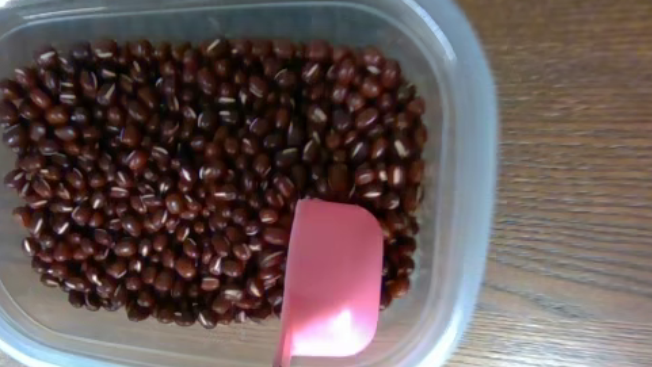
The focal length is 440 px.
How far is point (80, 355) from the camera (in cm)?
14.0
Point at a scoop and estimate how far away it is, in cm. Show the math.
Pixel: (331, 308)
Edge pixels: (284, 292), (378, 304)
Size in the image = sqrt((378 - 284)^2 + (304 - 292)^2) = 95 px
Physical size: about 2.5 cm
Distance from the camera = focal length * physical size / size in the image = 440 * 2.5 / 95 = 11.6 cm
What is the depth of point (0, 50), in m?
0.13
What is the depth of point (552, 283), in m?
0.17
